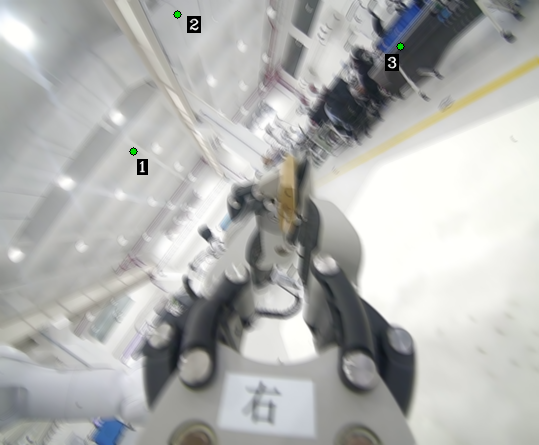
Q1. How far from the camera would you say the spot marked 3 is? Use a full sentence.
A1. The spot marked 3 appears at a camera distance of 2.36 metres.

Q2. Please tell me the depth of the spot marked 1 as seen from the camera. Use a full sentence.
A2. Measured from the camera, the spot marked 1 is 4.70 metres away.

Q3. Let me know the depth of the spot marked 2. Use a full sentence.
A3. The range from the camera to the spot marked 2 is 3.38 metres.

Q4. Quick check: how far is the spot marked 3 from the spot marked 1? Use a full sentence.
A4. The spot marked 1 lies at a distance from the spot marked 3 of about 5.06 metres.

